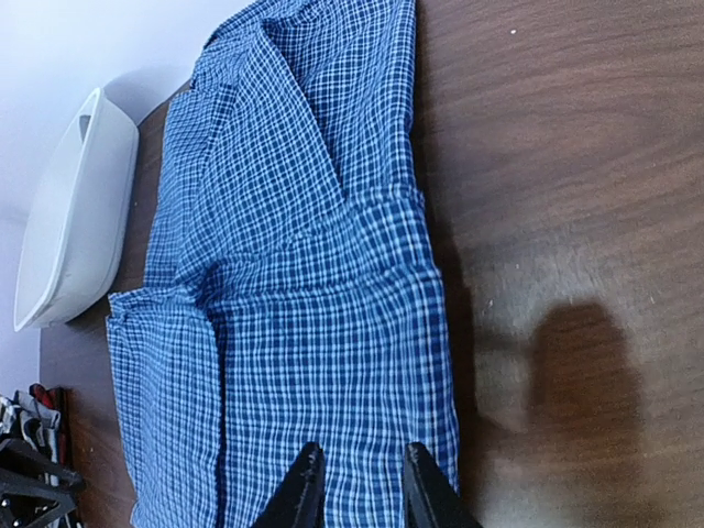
To avoid the cloth at (282, 327), the gripper should sidestep right.
The white oval plastic basin at (74, 235), compared to the cloth at (282, 327), appears on the left side in the image.
the white oval plastic basin at (74, 235) is the destination; in depth from the camera, the cloth at (282, 327) goes farther
The cloth at (282, 327) is the target; the vertical direction the white oval plastic basin at (74, 235) needs to travel in the image is down.
